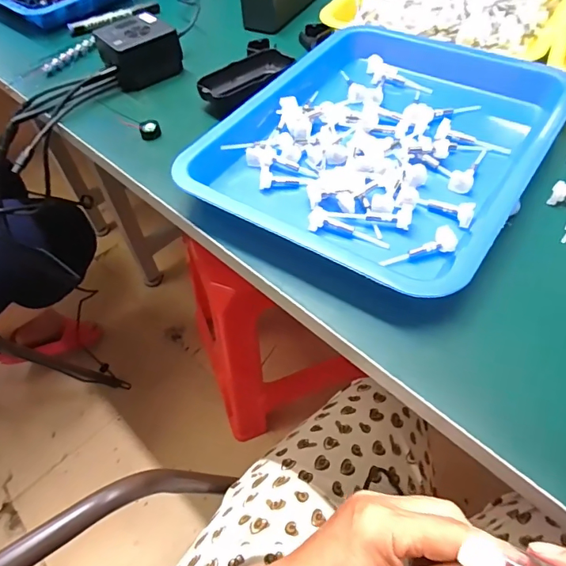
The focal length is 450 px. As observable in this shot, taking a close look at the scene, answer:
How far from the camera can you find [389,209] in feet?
1.230

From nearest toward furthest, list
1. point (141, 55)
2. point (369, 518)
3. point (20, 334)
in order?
1. point (369, 518)
2. point (141, 55)
3. point (20, 334)

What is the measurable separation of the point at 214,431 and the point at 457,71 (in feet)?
3.036

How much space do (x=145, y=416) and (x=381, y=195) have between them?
0.916m

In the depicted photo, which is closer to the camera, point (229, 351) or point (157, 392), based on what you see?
point (229, 351)

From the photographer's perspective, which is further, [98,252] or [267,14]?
[98,252]

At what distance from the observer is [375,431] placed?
52.0 cm

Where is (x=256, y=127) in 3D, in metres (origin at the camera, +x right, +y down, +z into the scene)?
(-0.027, -0.156, 0.458)

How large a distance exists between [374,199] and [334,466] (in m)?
0.284

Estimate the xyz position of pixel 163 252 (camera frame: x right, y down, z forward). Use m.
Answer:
(-0.343, -0.087, 1.283)

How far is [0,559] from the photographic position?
0.328 meters

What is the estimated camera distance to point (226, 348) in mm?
771

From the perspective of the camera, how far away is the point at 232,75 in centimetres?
51.6

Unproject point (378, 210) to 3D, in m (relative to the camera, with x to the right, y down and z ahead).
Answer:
(0.079, -0.060, 0.376)

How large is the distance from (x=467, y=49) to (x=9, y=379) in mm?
1279

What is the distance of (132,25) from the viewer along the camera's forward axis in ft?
1.790

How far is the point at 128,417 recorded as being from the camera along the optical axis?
109.6 cm

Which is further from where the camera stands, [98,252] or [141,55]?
[98,252]

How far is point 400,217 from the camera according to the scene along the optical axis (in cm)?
36.2

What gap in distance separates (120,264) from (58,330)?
32.8 cm

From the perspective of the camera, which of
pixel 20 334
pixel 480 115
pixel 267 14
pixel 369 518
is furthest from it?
pixel 20 334

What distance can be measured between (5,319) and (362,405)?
0.821m

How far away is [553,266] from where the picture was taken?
1.122 feet
